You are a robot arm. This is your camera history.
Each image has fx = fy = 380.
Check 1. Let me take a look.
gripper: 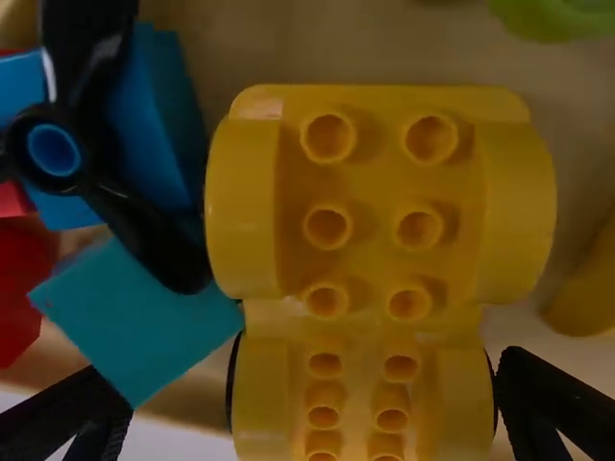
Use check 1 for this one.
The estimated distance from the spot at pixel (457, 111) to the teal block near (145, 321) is 7.2 cm.
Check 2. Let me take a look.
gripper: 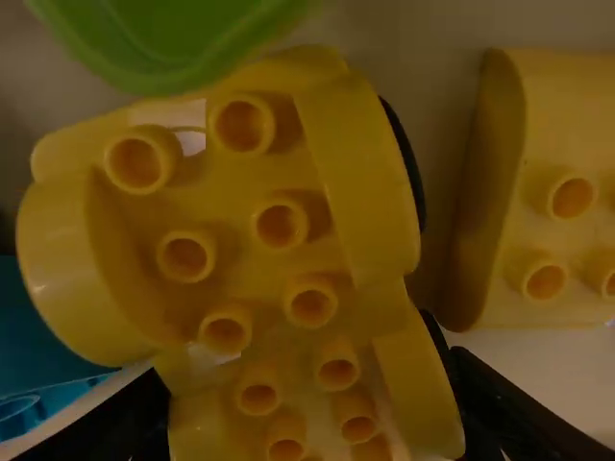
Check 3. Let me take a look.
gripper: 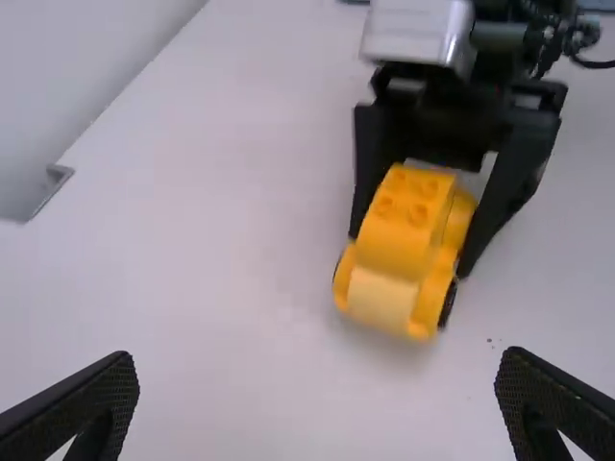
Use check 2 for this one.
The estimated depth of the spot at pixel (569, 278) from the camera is 7.4 cm.
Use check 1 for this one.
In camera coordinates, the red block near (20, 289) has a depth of 9.3 cm.
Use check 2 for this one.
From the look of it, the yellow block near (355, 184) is 5.2 cm from the camera.
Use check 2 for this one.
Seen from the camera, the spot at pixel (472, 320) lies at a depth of 8.1 cm.
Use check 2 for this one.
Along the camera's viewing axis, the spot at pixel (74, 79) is 7.1 cm out.
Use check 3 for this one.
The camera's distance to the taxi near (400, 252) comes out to 17.0 cm.
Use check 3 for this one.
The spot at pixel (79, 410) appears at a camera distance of 7.2 cm.
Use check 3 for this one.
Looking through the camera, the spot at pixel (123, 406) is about 8.9 cm away.
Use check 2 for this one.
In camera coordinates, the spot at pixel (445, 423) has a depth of 6.7 cm.
